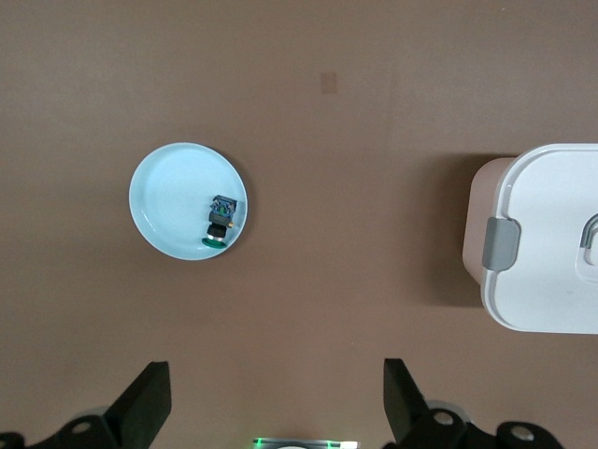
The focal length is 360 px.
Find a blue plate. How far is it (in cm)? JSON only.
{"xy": [177, 181], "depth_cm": 56.8}
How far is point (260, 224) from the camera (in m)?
0.586
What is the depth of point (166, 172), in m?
0.564
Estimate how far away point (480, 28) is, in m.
0.512
